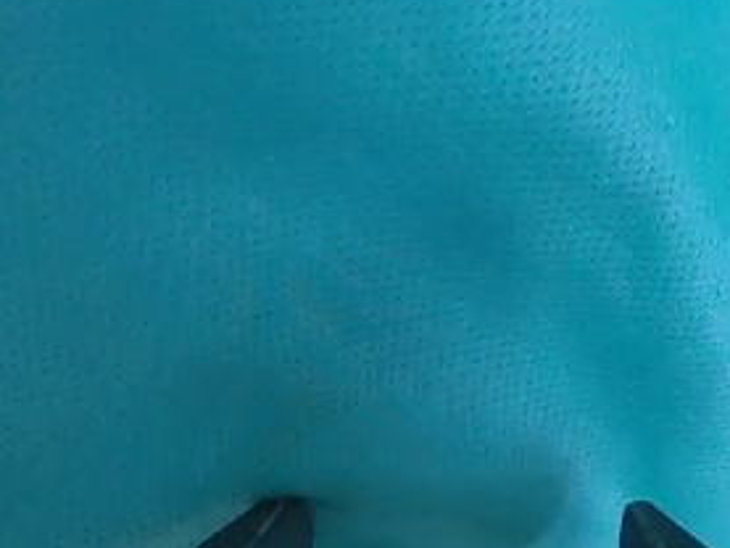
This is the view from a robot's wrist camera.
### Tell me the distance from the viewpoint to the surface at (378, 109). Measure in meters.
0.12 meters.

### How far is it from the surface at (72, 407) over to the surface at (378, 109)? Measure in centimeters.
About 5 centimeters.

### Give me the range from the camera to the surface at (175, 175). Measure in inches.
Its depth is about 5 inches.

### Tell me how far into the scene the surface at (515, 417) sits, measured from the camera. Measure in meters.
Approximately 0.13 meters.

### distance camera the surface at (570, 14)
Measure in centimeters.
It's roughly 12 centimeters from the lens.

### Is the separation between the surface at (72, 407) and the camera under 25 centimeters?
yes

